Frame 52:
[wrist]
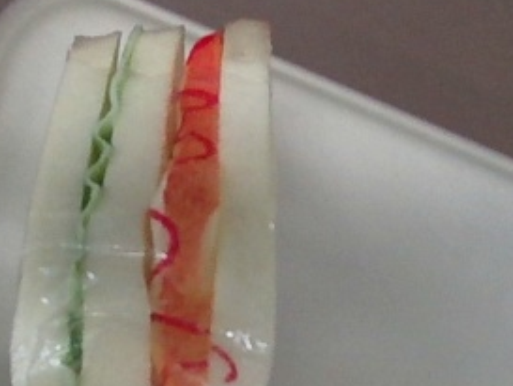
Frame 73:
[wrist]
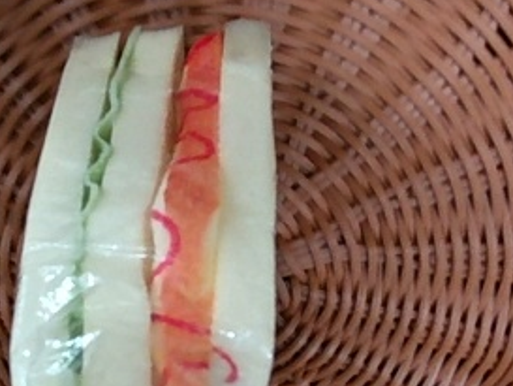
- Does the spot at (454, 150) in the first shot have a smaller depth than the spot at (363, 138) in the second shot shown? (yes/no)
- No.
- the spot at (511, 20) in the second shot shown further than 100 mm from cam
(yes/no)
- Yes.
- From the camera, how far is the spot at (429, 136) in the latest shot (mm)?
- 213 mm.
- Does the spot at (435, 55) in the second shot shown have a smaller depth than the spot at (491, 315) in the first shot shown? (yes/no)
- Yes.
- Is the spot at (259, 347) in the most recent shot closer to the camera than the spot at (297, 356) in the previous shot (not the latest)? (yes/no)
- Yes.
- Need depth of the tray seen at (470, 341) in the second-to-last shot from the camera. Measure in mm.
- 295 mm.
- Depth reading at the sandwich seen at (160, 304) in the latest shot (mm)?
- 133 mm.
